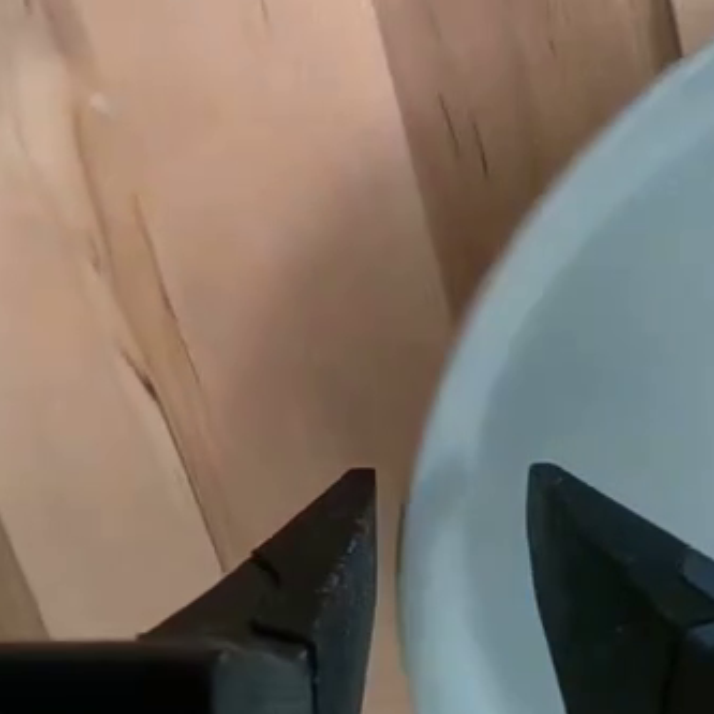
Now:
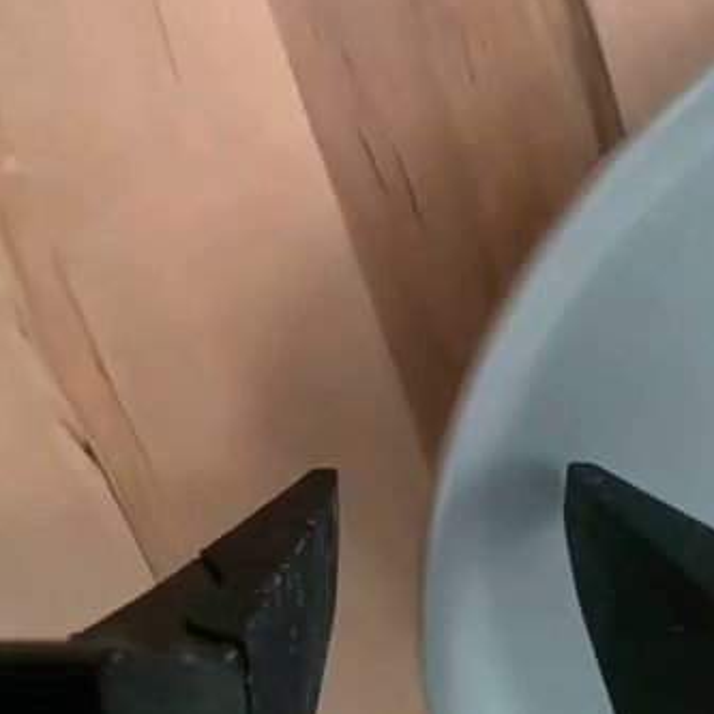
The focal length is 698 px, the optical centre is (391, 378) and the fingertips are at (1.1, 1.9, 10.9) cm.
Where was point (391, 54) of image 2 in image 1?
[477, 22]
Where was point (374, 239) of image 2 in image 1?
[443, 196]
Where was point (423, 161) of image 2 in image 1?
[497, 126]
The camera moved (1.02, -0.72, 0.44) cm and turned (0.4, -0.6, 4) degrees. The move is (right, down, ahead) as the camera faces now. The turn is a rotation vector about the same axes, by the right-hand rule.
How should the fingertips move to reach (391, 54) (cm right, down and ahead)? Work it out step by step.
Match in image 1: (477, 22)
Lens distortion: small
With the camera's turn undone = (477, 22) rotated by (-0.4, 0.6, -4) degrees = (459, 22)
Shift in x = 459 − 391 = 68 px
Pixels from centre = 459 − 391 = 68 px
Depth = (focal length × move right − pixels from centre × move ahead) / shift = (698 × 1.02 − 68 × 0.44) / 68 = (711.96 − 29.92) / 68 = 682.04 / 68 = 10.0 cm
Right of the camera = (x − centre x) × depth / focal length = (391 − 391) × 10.0 / 698 = 0.0 cm
Down from the camera = (y − centre y) × depth / focal length = (54 − 378) × 10.0 / 698 = -4.6 cm
Offset = (right, down, depth) − fingertips = (0.0, -4.6, 10.0) − (1.1, 1.9, 10.9) = (-1.1, -6.5, -0.9) cm
Is that point where the fingertips would close? no
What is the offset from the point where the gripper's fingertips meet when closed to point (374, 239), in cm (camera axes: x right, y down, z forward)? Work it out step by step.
Match in image 1: (443, 196)
Lens distortion: small
With the camera's turn undone = (443, 196) rotated by (-0.4, 0.6, -4) degrees = (438, 198)
Shift in x = 438 − 374 = 64 px
Pixels from centre = 438 − 391 = 47 px
Depth = (focal length × move right − pixels from centre × move ahead) / shift = (698 × 1.02 − 47 × 0.44) / 64 = (711.96 − 20.68) / 64 = 691.28 / 64 = 10.8 cm
Right of the camera = (x − centre x) × depth / focal length = (374 − 391) × 10.8 / 698 = -0.3 cm
Down from the camera = (y − centre y) × depth / focal length = (239 − 378) × 10.8 / 698 = -2.2 cm
Offset = (right, down, depth) − fingertips = (-0.3, -2.2, 10.8) − (1.1, 1.9, 10.9) = (-1.4, -4.1, -0.1) cm
Is that point where the fingertips would close? no
